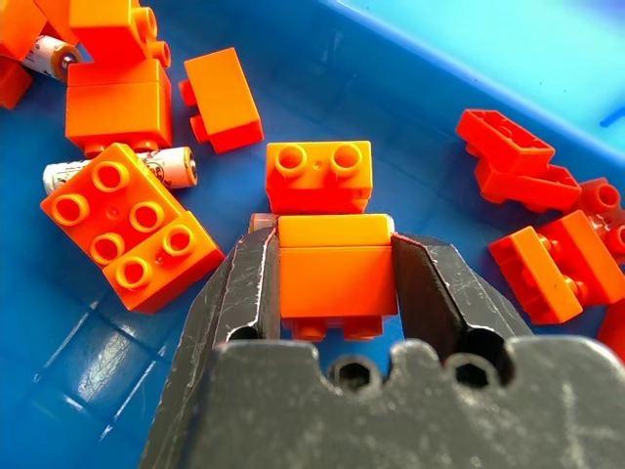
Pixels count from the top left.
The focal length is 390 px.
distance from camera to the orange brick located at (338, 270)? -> About 10.3cm.
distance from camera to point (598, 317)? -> About 13.5cm.
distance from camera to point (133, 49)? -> About 12.9cm.
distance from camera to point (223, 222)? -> About 13.7cm.
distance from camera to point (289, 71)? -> About 15.7cm.
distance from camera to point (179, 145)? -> About 14.2cm.
